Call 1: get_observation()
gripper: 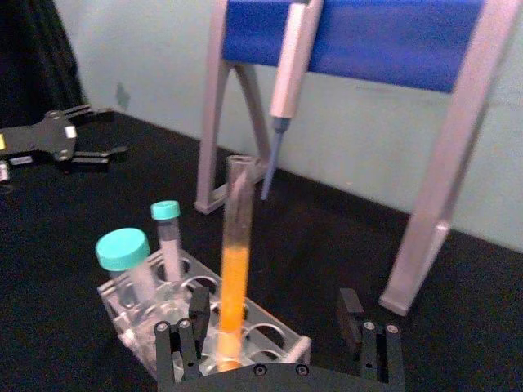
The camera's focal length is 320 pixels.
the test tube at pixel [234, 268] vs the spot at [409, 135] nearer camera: the test tube at pixel [234, 268]
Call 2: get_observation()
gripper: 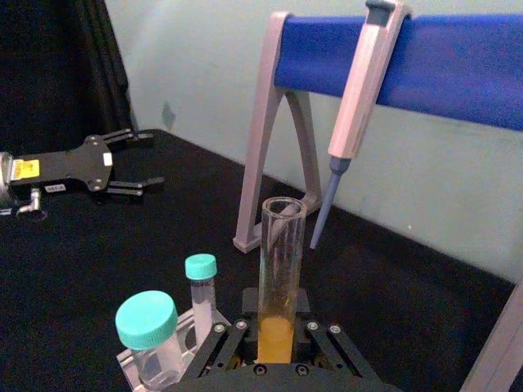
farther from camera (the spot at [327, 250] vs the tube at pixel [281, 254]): the spot at [327, 250]
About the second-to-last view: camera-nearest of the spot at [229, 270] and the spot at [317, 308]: the spot at [229, 270]
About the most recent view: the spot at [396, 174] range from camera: 16.5 in
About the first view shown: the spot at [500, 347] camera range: 11.3 in
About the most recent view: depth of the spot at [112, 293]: 14.4 in
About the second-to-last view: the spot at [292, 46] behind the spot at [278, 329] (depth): 2.7 in
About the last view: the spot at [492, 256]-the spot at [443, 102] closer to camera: the spot at [443, 102]
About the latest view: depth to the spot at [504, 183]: 13.2 in
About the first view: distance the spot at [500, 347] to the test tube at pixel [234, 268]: 10.1 in
